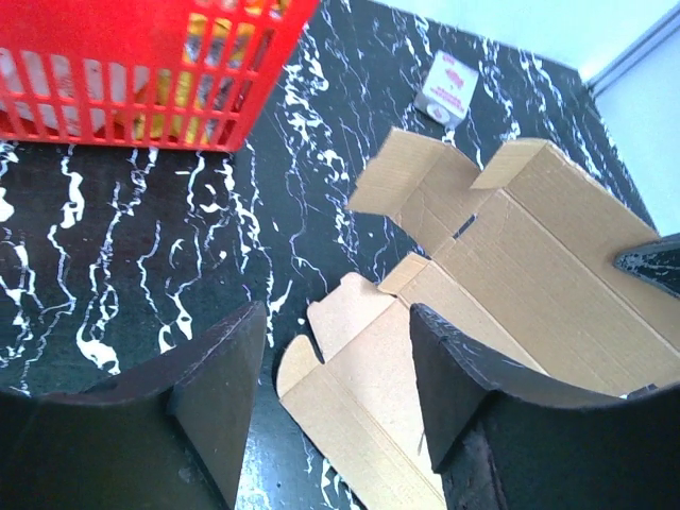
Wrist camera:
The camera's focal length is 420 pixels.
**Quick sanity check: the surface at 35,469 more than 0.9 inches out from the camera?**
Yes.

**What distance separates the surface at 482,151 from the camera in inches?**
22.7 inches.

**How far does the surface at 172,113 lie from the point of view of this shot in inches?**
13.0 inches.

